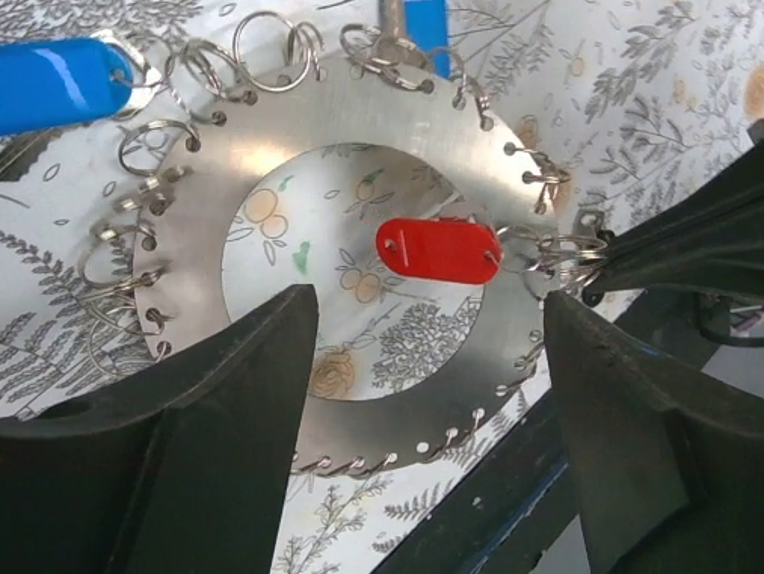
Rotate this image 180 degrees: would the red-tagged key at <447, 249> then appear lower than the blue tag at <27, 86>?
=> no
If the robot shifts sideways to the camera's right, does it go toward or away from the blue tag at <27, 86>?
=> away from
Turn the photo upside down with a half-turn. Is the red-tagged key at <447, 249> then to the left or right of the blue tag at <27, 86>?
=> left
